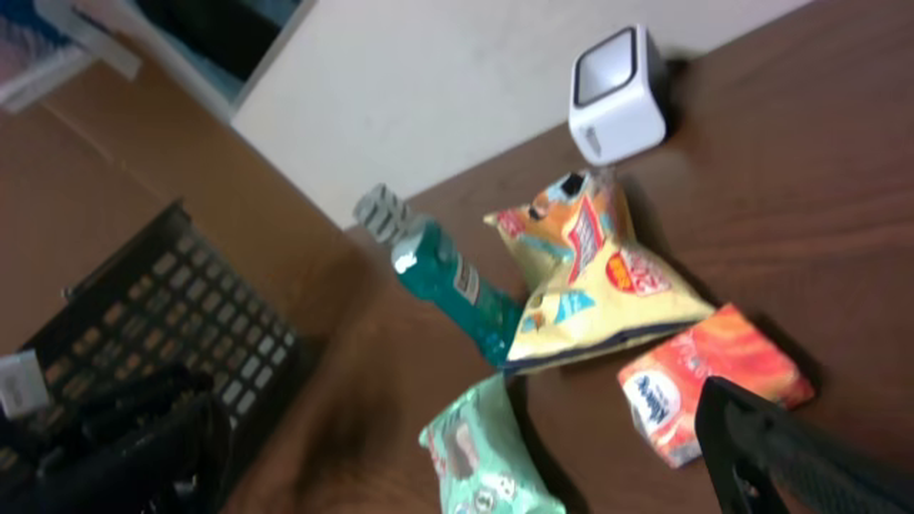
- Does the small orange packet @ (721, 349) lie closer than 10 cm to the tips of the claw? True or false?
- false
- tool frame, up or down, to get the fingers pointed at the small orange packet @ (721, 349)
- In the gripper's frame, the vertical direction toward the small orange packet @ (721, 349) is down.
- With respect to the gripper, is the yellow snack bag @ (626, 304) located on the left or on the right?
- Compared with the jaws, the yellow snack bag @ (626, 304) is off to the right.
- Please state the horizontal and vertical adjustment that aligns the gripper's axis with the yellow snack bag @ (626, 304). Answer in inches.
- To line the gripper up with the yellow snack bag @ (626, 304) in its own frame, it should move 4.1 in to the right and 2.8 in down.
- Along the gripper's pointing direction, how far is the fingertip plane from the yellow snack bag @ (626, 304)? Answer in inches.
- Only counting the approach direction, the yellow snack bag @ (626, 304) is forward of the fingertip plane by 6.7 in.
